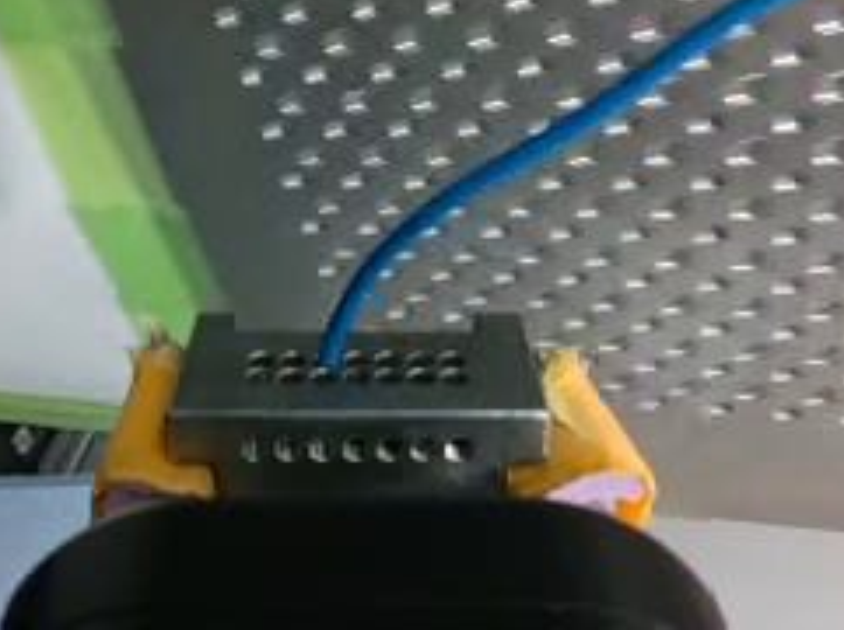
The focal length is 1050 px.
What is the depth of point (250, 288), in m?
0.375
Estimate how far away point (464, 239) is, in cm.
32.7
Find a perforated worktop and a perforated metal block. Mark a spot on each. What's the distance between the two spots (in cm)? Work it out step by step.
Perforated worktop: at (817, 316), depth: about 30.9 cm
Perforated metal block: at (355, 404), depth: about 11.5 cm
Difference in the image plane: about 13.9 cm
Depth difference = 30.9 - 11.5 = 19.4 cm
Total distance = sqrt(difference in the image plane^2 + depth difference^2) = sqrt(13.9^2 + 19.4^2) = 23.9 cm
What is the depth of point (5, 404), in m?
0.495
